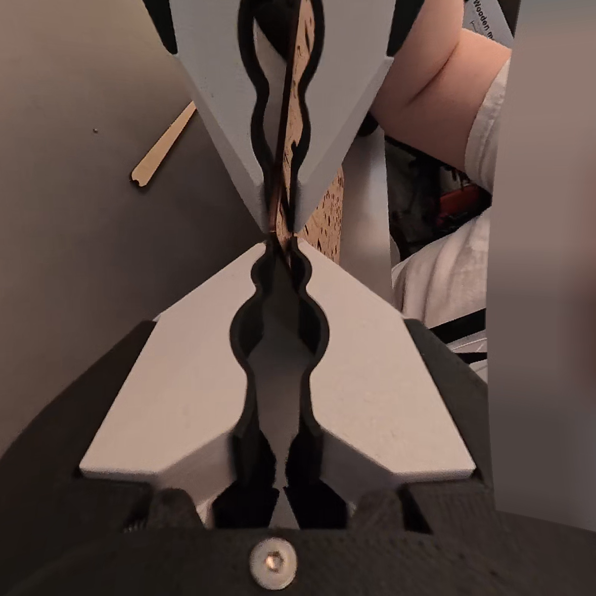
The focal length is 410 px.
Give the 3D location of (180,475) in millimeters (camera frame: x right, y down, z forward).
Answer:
(-19, 28, 66)

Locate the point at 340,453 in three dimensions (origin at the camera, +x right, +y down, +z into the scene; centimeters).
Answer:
(0.7, 2.6, 7.0)

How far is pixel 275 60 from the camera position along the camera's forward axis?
311 millimetres

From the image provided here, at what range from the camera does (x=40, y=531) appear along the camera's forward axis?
58 mm

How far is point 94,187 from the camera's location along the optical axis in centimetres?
18.2

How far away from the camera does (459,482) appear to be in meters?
0.07

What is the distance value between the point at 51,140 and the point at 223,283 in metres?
0.12

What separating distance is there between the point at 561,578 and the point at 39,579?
0.213 feet

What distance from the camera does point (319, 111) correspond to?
0.389 feet

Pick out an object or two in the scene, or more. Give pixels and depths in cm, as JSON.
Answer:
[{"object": "slim pale wooden stick", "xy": [163, 144], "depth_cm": 21.2}, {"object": "dark grey table", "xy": [11, 267], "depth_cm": 15.2}]

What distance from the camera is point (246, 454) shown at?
7.8 centimetres

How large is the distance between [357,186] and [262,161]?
0.26 m

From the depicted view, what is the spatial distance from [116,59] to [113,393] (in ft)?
0.65

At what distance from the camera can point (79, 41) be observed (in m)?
0.19

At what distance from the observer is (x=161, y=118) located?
21.7 cm
